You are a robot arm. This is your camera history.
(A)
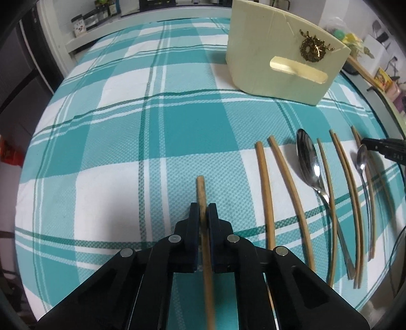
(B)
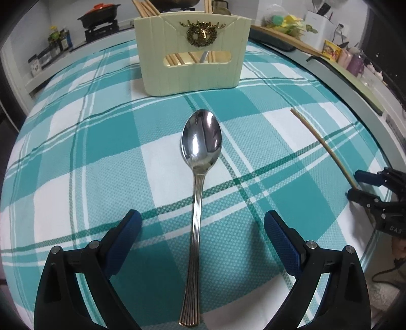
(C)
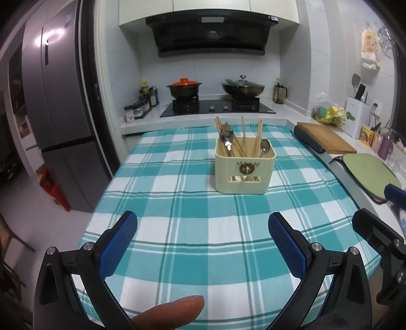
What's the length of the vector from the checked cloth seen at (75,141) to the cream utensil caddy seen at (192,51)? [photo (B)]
Looks like 19.5 cm.
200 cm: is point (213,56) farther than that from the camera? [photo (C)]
no
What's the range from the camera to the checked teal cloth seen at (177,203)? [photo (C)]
The camera is 41.9 cm from the checked teal cloth seen at (177,203).
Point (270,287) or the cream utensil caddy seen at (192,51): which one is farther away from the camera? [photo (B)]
It's the cream utensil caddy seen at (192,51).
